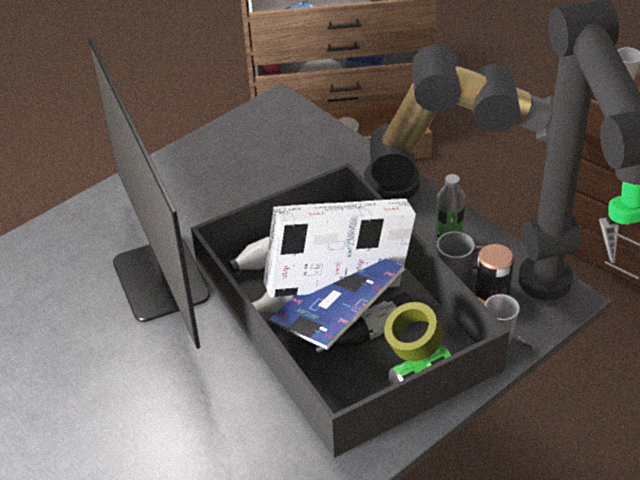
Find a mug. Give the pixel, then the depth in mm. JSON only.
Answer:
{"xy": [458, 254], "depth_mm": 2427}

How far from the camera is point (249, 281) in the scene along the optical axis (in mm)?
2429

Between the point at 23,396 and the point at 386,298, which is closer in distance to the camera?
the point at 23,396

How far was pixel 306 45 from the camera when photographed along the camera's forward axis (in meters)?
3.759

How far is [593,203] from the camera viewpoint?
11.394ft

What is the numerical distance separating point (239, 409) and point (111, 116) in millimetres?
684

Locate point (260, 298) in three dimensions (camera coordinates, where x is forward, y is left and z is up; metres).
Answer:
(2.391, 0.129, -0.126)

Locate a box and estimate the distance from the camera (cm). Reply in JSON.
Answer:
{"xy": [333, 242], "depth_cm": 220.3}

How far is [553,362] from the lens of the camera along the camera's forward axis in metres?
3.356

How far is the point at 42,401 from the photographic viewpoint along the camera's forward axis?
221.7 cm

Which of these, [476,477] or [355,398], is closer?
[355,398]

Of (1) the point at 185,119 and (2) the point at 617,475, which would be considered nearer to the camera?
(2) the point at 617,475

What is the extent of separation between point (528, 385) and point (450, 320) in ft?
3.496

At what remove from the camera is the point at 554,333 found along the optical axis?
2293 millimetres

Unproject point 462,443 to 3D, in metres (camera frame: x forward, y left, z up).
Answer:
(3.158, -0.407, -0.581)

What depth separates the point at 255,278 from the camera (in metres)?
2.435

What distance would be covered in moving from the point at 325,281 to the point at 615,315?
60.52 inches

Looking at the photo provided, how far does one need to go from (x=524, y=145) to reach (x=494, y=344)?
2.069 m

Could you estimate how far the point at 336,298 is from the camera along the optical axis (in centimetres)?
222.7
